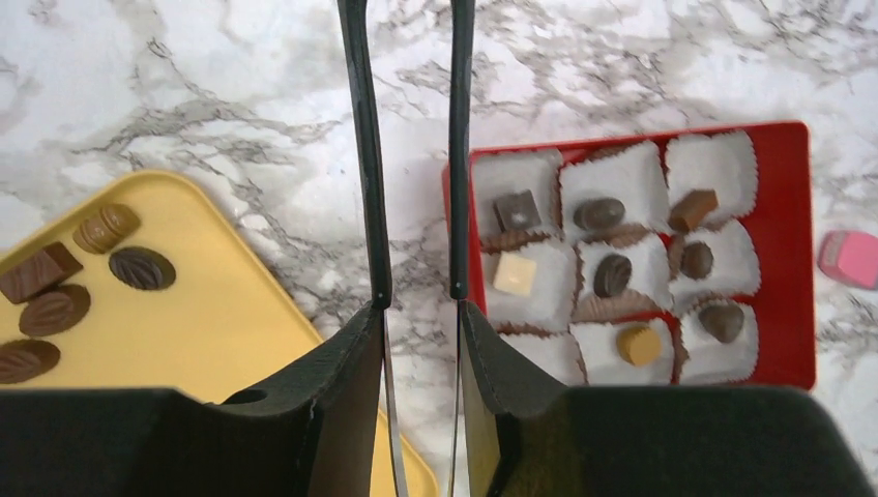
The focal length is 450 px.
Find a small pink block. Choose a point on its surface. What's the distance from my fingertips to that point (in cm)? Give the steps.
Where the fingertips would meet: pixel (421, 310), depth: about 14.9 cm
Small pink block: pixel (854, 259), depth: about 37.9 cm
Ahead = object depth - fingertip depth = 37.9 - 14.9 = 23.0 cm
Right of the fingertips: about 35.9 cm
Down from the fingertips: about -1.4 cm
Total distance = sqrt(ahead^2 + right^2 + down^2) = sqrt(23.0^2 + 35.9^2 + (-1.4)^2) = 42.7 cm
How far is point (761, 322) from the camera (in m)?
0.360
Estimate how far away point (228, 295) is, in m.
0.291
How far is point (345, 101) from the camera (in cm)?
29.9
